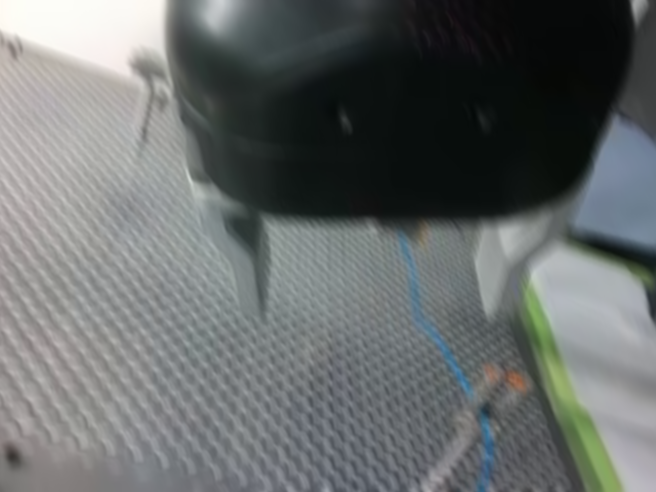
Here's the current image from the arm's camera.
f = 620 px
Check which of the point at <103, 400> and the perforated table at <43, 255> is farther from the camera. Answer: perforated table at <43, 255>
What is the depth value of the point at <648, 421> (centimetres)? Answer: 74.9
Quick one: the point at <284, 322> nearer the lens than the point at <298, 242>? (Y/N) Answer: Y
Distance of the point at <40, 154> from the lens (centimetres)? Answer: 72.4
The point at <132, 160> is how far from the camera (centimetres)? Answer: 78.6
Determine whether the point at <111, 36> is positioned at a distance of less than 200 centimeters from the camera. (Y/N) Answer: Y
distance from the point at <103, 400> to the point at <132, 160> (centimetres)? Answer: 38.3
